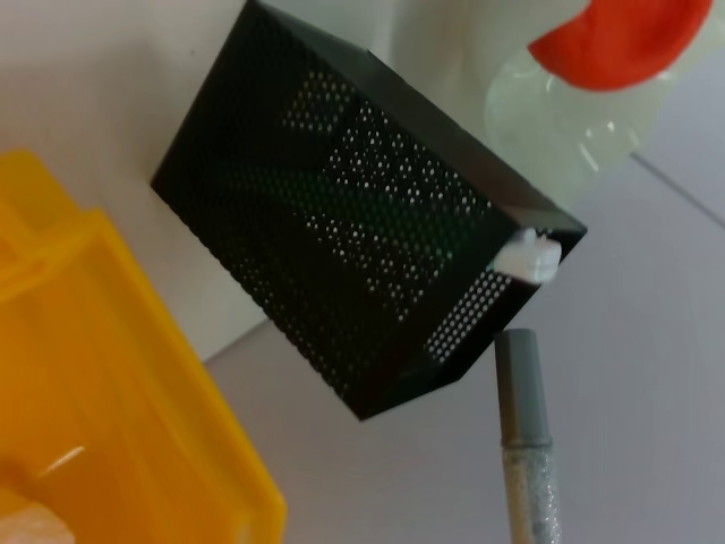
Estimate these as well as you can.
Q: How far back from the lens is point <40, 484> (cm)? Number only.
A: 31.1
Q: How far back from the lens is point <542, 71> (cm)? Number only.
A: 38.6
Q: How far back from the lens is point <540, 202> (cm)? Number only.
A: 21.7
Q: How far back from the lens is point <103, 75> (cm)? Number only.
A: 19.2
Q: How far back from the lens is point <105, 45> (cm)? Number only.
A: 18.6
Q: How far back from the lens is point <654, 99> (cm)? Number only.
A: 41.2
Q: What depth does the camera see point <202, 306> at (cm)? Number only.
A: 31.5
